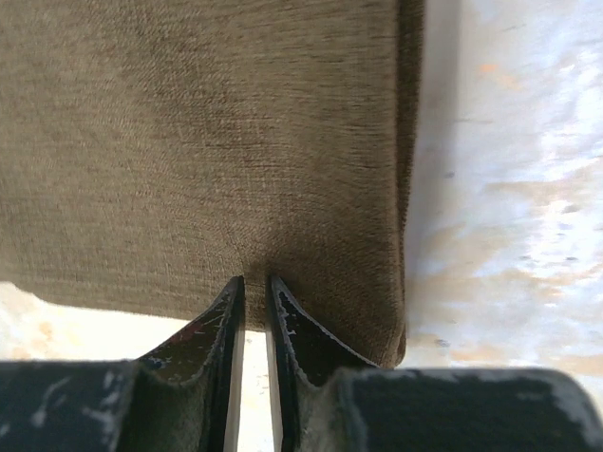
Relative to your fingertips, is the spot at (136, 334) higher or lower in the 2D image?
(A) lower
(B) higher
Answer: A
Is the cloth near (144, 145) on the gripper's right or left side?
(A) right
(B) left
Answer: B
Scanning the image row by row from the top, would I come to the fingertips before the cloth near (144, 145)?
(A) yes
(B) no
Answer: B
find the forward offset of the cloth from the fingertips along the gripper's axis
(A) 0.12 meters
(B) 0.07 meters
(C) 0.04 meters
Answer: C
